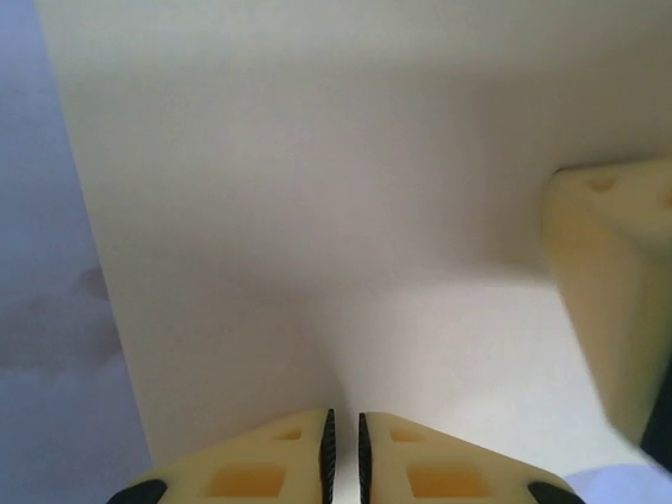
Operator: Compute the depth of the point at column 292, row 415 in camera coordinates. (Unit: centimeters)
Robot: 9 cm
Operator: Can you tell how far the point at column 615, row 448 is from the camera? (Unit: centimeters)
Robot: 13 cm
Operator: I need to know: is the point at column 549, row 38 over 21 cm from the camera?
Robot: no
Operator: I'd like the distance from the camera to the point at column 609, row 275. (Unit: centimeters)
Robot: 6 cm
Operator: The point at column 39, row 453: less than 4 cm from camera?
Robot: no
